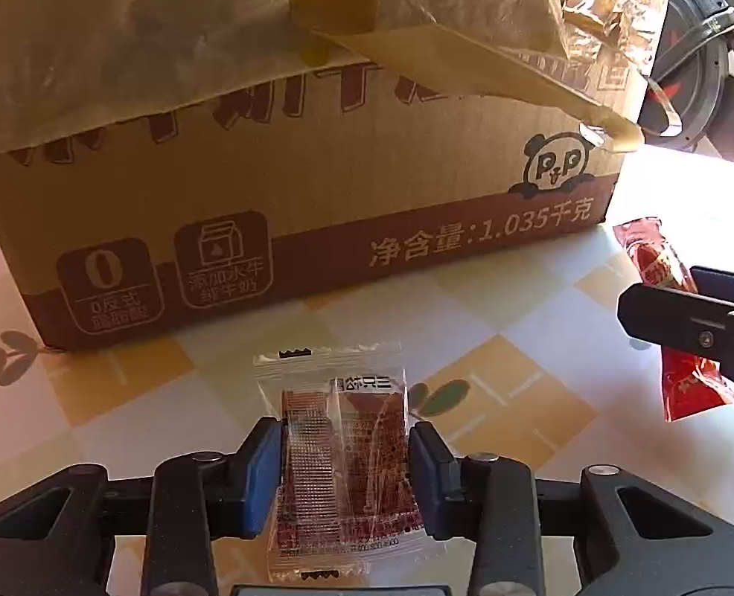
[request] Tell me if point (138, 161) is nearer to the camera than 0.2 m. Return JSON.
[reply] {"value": true}
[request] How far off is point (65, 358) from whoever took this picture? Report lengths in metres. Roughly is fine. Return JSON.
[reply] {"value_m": 0.21}
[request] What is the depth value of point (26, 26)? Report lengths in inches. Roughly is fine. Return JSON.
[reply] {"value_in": 5}
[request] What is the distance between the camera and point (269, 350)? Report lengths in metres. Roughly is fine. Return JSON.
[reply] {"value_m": 0.22}
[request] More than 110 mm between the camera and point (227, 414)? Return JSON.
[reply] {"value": true}
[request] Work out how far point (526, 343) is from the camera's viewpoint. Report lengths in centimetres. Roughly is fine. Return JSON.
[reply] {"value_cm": 23}
